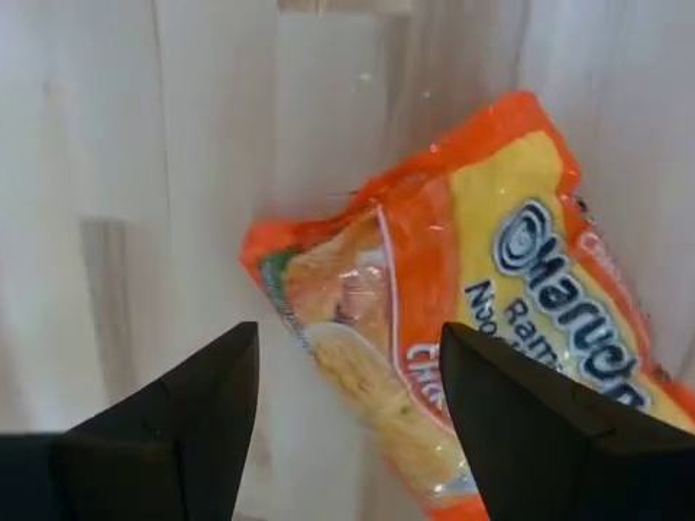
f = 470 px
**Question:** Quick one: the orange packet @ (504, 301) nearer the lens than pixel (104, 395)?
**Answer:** yes

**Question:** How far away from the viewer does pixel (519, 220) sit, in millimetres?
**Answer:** Looks like 139 mm.

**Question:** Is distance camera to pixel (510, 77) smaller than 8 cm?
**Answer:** no

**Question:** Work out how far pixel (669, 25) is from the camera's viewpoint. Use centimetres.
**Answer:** About 14.4 cm.

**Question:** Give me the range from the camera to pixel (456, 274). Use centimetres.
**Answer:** I'd estimate 14.5 cm.

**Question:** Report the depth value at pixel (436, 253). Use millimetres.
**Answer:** 145 mm or so.

